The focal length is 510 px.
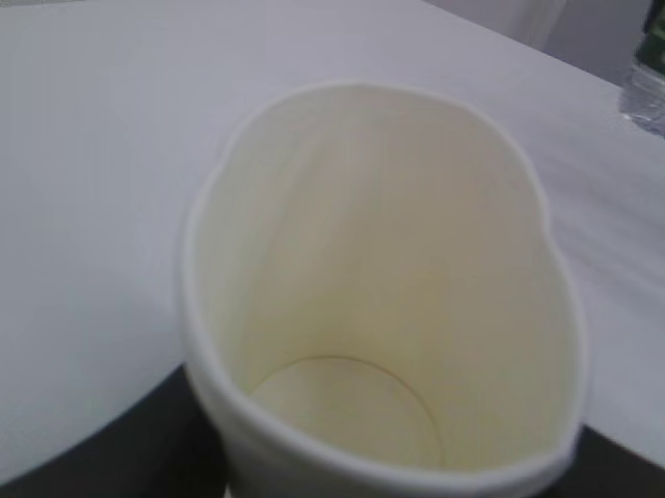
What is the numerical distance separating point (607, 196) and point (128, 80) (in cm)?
32.3

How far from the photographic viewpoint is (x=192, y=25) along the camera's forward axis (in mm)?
402

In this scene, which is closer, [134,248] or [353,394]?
[353,394]

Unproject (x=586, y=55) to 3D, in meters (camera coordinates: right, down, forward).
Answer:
(0.721, -0.503, 1.465)

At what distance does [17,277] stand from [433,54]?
428 mm

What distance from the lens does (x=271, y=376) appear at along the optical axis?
16.0 cm

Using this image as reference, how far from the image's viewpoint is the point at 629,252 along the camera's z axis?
0.988 ft

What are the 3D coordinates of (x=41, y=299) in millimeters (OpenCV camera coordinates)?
(-101, 23, 179)

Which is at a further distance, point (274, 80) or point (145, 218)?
point (274, 80)

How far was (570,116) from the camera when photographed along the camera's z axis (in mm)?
466

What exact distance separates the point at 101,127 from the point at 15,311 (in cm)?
12.5

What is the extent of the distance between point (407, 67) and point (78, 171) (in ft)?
1.00

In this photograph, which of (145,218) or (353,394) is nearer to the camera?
(353,394)

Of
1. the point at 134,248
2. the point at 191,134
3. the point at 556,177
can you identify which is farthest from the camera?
the point at 556,177

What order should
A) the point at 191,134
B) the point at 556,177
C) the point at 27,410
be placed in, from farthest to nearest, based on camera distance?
the point at 556,177
the point at 191,134
the point at 27,410

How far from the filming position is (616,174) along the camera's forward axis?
388mm

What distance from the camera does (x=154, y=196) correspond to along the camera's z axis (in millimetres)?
236

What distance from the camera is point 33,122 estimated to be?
0.839ft

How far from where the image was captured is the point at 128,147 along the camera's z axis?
0.851 feet

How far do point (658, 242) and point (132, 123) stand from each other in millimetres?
317

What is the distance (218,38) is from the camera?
1.296 feet

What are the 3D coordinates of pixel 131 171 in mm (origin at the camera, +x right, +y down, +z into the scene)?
(-96, -29, 245)

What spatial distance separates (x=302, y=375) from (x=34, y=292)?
0.327ft
